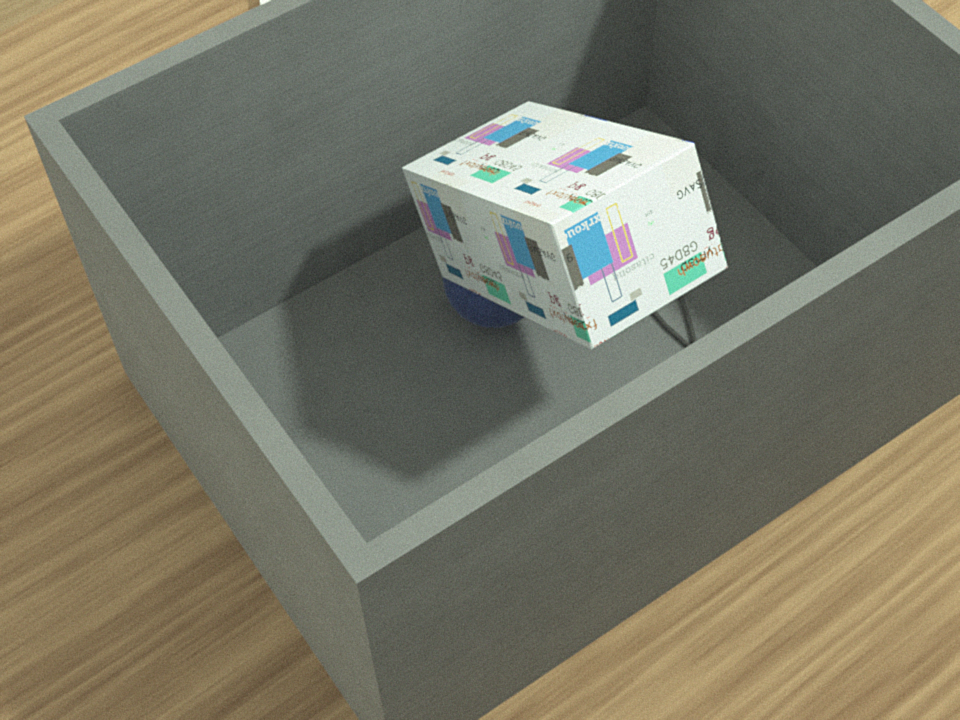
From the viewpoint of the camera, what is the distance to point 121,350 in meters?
0.84

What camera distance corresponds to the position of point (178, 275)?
833 mm

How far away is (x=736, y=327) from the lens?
625 millimetres

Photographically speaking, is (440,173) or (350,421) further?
(350,421)

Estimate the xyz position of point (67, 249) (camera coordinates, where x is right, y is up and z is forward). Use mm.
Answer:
(-263, 70, 940)

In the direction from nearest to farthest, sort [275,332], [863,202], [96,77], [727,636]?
[727,636] < [863,202] < [275,332] < [96,77]

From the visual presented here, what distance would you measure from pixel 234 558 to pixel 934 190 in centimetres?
42.7

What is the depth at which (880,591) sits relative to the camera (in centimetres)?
79.5

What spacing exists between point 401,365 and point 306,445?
76 mm

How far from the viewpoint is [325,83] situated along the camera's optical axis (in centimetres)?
79.4

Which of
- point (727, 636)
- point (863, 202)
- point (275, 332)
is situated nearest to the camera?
point (727, 636)

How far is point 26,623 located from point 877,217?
20.54 inches

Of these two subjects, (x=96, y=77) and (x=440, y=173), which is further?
(x=96, y=77)

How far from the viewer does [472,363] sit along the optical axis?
0.88 meters

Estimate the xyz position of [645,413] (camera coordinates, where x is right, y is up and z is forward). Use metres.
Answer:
(0.069, -0.022, 0.611)

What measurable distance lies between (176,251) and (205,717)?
0.25 metres

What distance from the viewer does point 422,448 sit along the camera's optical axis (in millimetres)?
848

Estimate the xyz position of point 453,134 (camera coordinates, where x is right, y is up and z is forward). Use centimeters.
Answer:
(-1.6, 13.6, 89.2)

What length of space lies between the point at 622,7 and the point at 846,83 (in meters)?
0.17

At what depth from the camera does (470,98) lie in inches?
34.54

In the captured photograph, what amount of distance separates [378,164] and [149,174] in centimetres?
15.5

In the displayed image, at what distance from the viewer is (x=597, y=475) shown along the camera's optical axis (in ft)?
2.06
